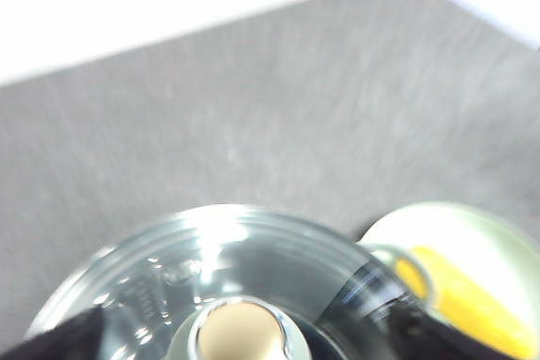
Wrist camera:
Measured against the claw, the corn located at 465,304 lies right.
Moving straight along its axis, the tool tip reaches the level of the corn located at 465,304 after 225mm.
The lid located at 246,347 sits 190mm from the camera.
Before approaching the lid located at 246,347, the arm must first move 1mm to the left and 44mm down.
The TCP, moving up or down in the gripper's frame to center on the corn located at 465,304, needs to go 128mm down.
